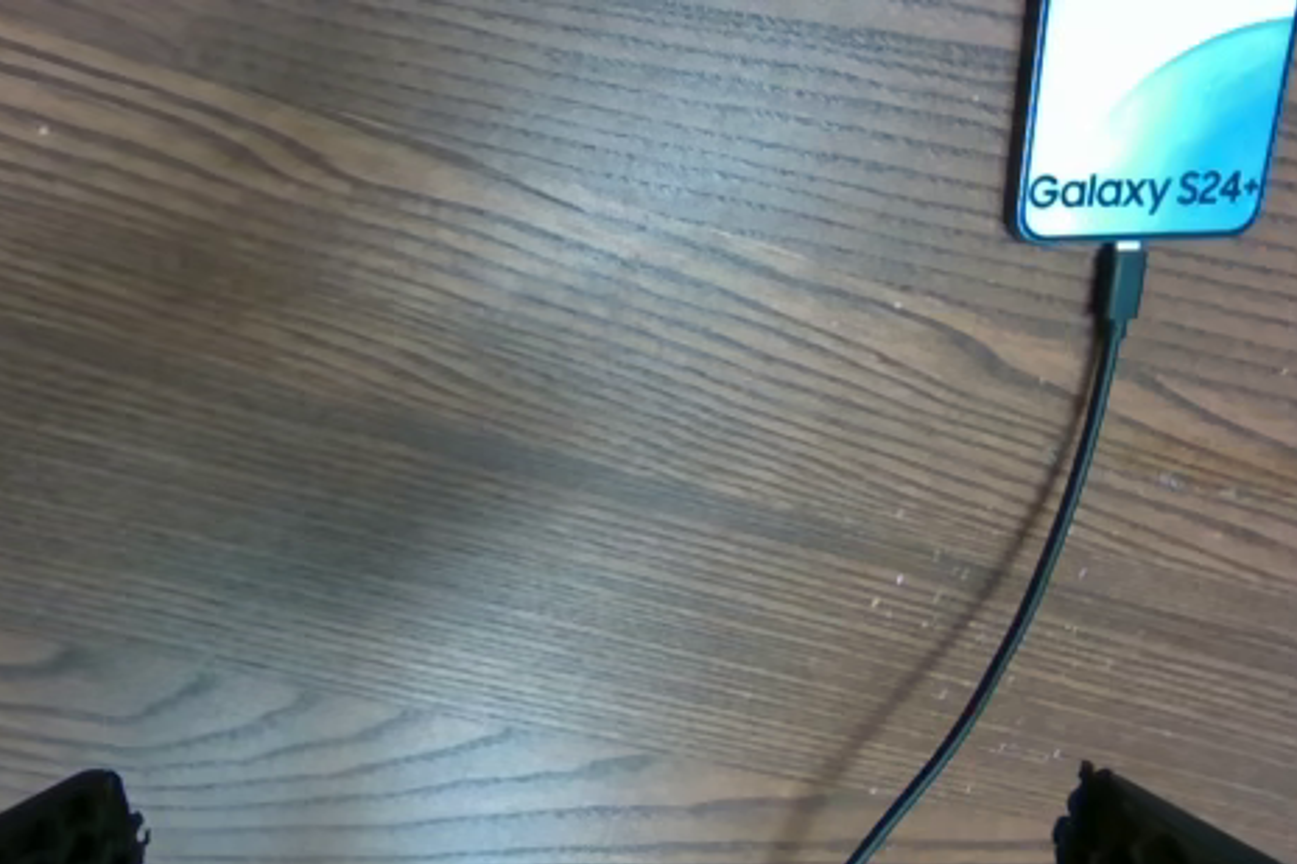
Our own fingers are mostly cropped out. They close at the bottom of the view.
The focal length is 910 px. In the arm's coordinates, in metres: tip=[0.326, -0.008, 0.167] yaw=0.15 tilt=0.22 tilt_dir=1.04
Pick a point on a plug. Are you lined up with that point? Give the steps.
Plug: at (1122, 281)
Where the gripper would land: (487, 449)
Error right in the image ≈ 0.185 m
Error up in the image ≈ 0.050 m
Image right, in the arm's axes = (cos(yaw), sin(yaw)) = (cos(0.15), sin(0.15)) = (0.989, 0.149)
Image up, in the arm's axes = (-sin(yaw), cos(yaw)) = (-0.149, 0.989)
Move = error right × image right + error up × image up = 0.185 × (0.989, 0.149) + 0.050 × (-0.149, 0.989) = (0.176, 0.077) m
Target = tip + move = (0.326, -0.008) + (0.176, 0.077) = (0.502, 0.069) m
Length of the move = √(0.176² + 0.077²) = 0.192 m
Lined up (within 0.02 m)? 0.192 ≥ 0.02, so no
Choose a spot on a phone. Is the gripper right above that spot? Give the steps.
Phone: at (1155, 102)
Where the gripper would land: (487, 449)
Error right in the image ≈ 0.184 m
Error up in the image ≈ 0.098 m
Image right, in the arm's axes = (cos(yaw), sin(yaw)) = (cos(0.15), sin(0.15)) = (0.989, 0.149)
Image up, in the arm's axes = (-sin(yaw), cos(yaw)) = (-0.149, 0.989)
Move = error right × image right + error up × image up = 0.184 × (0.989, 0.149) + 0.098 × (-0.149, 0.989) = (0.167, 0.124) m
Target = tip + move = (0.326, -0.008) + (0.167, 0.124) = (0.493, 0.116) m
Length of the move = √(0.167² + 0.124²) = 0.208 m
Lined up (within 0.02 m)? 0.208 ≥ 0.02, so no
